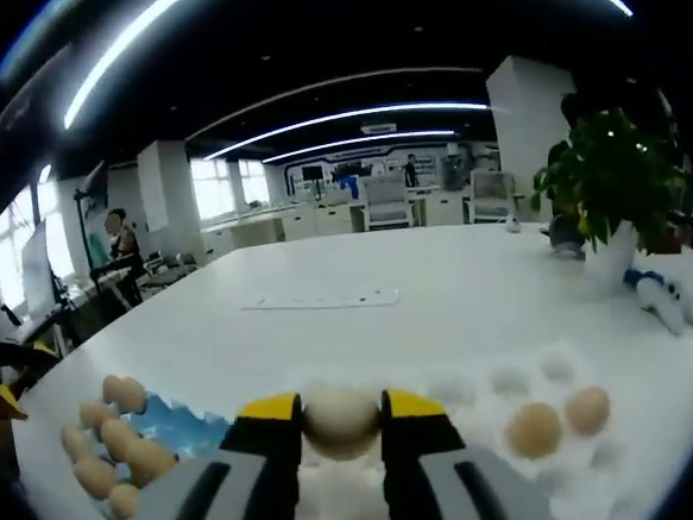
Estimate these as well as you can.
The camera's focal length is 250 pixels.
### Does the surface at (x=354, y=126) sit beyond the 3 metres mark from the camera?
yep

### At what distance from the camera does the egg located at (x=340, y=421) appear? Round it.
It's roughly 0.1 metres from the lens.

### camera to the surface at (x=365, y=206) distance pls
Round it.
2.5 metres.

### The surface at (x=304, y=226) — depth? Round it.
I'd estimate 2.7 metres.

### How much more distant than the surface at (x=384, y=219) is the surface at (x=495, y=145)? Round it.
The surface at (x=495, y=145) is 2.6 metres farther back.

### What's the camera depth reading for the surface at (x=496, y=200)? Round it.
2.2 metres or so.

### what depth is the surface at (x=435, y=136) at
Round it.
Around 5.4 metres.

